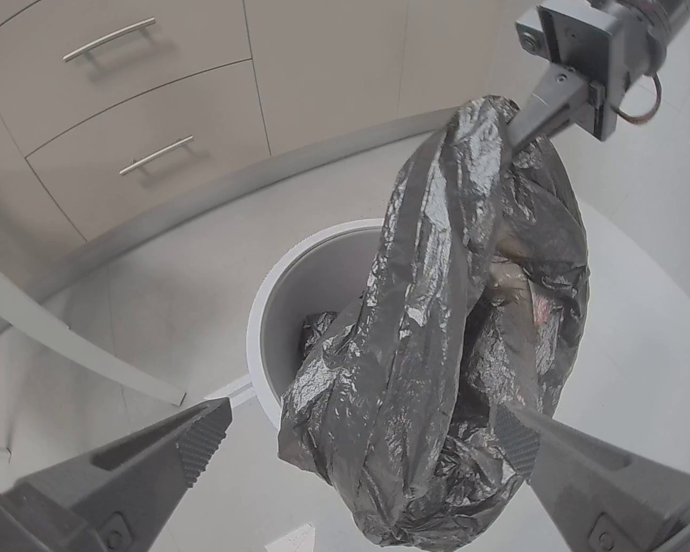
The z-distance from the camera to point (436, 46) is 58.5 centimetres.
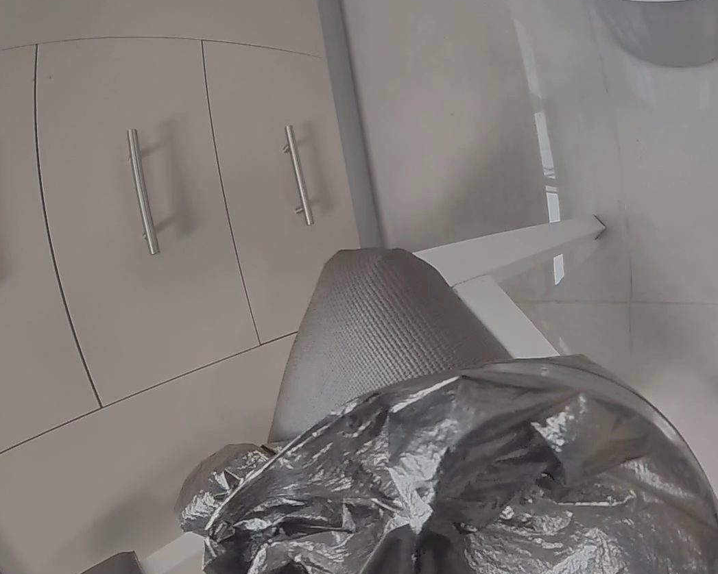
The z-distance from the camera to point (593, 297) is 44.5 centimetres.
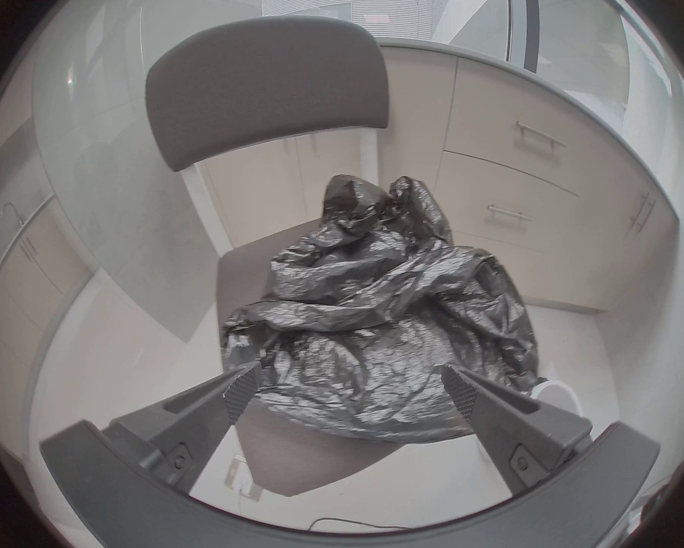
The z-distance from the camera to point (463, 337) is 17.2 centimetres.
